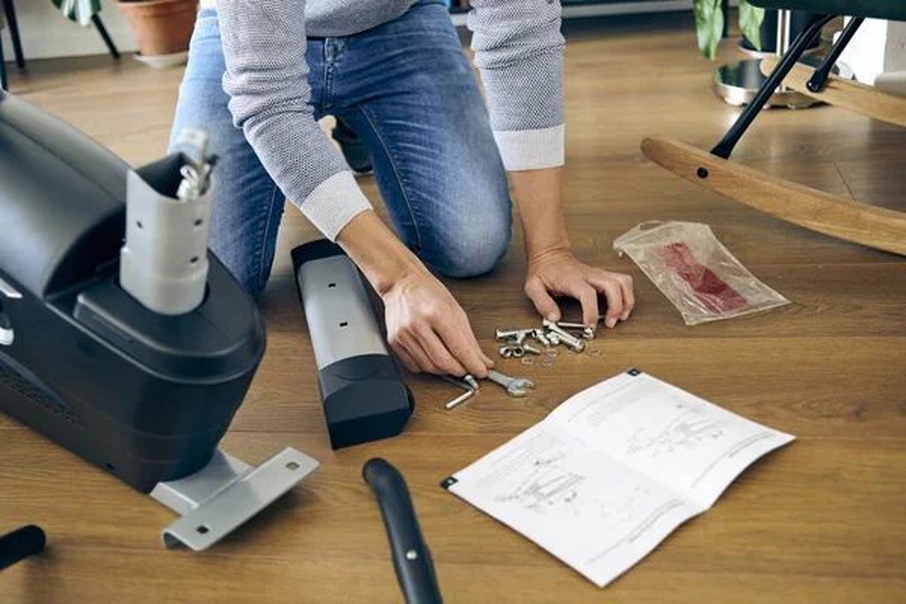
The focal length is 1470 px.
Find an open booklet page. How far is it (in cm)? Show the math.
Position in the image: (613, 473)
Edge pixels: (465, 500), (791, 437)
Span in pixels = sqrt((791 - 465)^2 + (500 - 437)^2) = 332 px
Actual span ≈ 30.2 cm
Depth = focal length * actual span / span in pixels = 1470 * 30.2 / 332 = 133.7 cm
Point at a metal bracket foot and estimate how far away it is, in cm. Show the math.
Position in the image: (227, 496)
Edge pixels: (163, 530), (310, 458)
Span in pixels = sqrt((310 - 163)^2 + (530 - 458)^2) = 164 px
Actual span ≈ 14.6 cm
Depth = focal length * actual span / span in pixels = 1470 * 14.6 / 164 = 130.9 cm
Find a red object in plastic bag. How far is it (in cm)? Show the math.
Position in the image: (701, 280)
Edge pixels: (663, 246), (739, 308)
Span in pixels = sqrt((739 - 663)^2 + (308 - 246)^2) = 98 px
Actual span ≈ 11.0 cm
Depth = focal length * actual span / span in pixels = 1470 * 11.0 / 98 = 165.0 cm
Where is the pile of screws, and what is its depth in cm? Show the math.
Position in the image: (545, 340)
Edge pixels: (499, 342), (594, 337)
Span in pixels = sqrt((594 - 499)^2 + (342 - 337)^2) = 95 px
Actual span ≈ 10.1 cm
Depth = focal length * actual span / span in pixels = 1470 * 10.1 / 95 = 156.3 cm
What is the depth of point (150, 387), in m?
1.199
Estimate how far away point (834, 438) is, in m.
1.369
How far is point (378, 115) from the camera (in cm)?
173.7
